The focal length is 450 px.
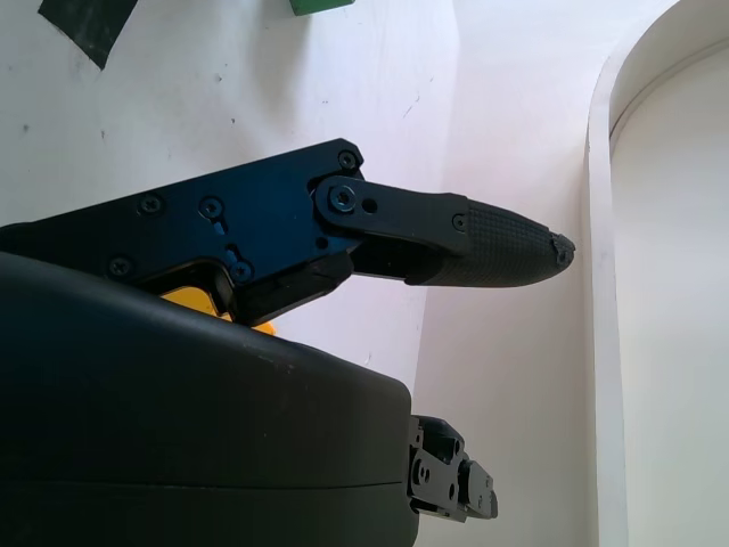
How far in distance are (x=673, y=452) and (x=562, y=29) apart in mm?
828

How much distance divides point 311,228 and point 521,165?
0.857 m

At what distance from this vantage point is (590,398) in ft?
2.000

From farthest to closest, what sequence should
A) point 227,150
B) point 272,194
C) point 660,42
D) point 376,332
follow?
1. point 660,42
2. point 376,332
3. point 227,150
4. point 272,194

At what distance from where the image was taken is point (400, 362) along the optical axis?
53.2 cm

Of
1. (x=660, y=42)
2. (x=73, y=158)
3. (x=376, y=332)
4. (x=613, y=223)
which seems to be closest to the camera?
(x=73, y=158)

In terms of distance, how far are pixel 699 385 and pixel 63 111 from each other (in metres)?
0.837

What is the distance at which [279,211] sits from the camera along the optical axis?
86mm

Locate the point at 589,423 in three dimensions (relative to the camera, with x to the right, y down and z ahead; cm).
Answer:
(30.2, 20.8, 62.2)

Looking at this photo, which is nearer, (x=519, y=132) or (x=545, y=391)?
(x=545, y=391)

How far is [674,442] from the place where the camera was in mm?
667

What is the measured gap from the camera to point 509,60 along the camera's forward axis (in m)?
0.946

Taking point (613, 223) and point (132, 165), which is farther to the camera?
point (613, 223)

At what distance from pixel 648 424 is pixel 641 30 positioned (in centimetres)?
64.0

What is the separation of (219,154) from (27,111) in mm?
102

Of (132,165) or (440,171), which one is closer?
(132,165)

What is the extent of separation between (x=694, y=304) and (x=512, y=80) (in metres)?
0.552

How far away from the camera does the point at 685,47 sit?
0.831 meters

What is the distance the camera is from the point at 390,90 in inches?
19.34

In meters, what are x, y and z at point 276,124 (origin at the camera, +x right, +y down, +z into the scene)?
(-0.068, -0.104, 0.310)

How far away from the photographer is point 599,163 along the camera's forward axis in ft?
2.205

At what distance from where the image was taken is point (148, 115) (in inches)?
8.47

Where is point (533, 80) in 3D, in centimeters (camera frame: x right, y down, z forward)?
(32.9, -40.0, 91.4)
